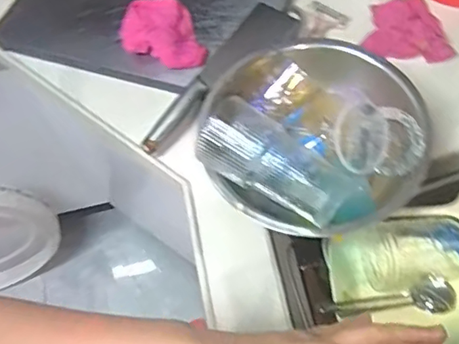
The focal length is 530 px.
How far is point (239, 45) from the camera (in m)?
0.766
